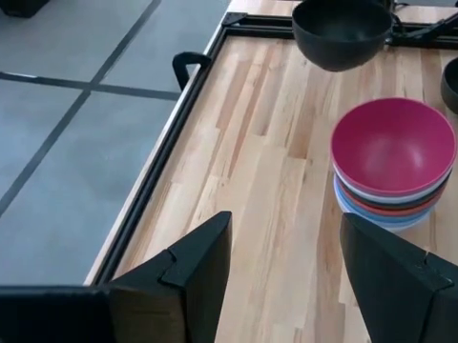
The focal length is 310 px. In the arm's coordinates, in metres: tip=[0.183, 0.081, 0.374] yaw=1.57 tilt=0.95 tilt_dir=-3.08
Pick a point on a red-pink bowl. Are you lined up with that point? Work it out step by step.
Red-pink bowl: pixel (393, 138)
Spot straight below the gripper: (299, 342)
Gap right in the picture ≈ 0.159 m
Gap up in the picture ≈ 0.258 m
Picture right, in the arm's axes = (cos(yaw), sin(yaw)) = (cos(1.57), sin(1.57)) = (0.001, 1.000)
Picture up, in the arm's axes = (-sin(yaw), cos(yaw)) = (-1.000, 0.001)
Move = gap right × picture right + gap up × picture up = 0.159 × (0.001, 1.000) + 0.258 × (-1.000, 0.001) = (-0.258, 0.159) m
Target = tip + move = (0.183, 0.081) + (-0.258, 0.159) = (-0.075, 0.240) m
Length of the move = √((-0.258)² + 0.159²) = 0.303 m
Lined up (within 0.02 m)? 0.303 ≥ 0.02, so no
